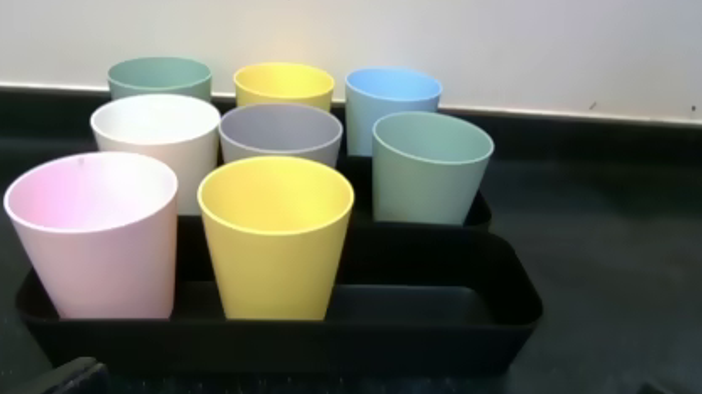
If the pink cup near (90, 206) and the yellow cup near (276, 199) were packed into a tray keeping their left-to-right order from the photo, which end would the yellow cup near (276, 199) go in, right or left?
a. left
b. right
b
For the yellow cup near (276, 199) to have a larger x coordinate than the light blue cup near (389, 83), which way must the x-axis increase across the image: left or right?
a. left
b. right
a
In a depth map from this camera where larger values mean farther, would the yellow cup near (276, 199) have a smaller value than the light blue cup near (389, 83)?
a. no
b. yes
b
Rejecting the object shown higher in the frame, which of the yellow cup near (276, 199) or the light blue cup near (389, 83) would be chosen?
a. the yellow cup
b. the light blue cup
a
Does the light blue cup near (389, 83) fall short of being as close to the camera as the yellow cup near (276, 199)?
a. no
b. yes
b
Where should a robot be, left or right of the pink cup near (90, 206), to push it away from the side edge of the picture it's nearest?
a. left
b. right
a
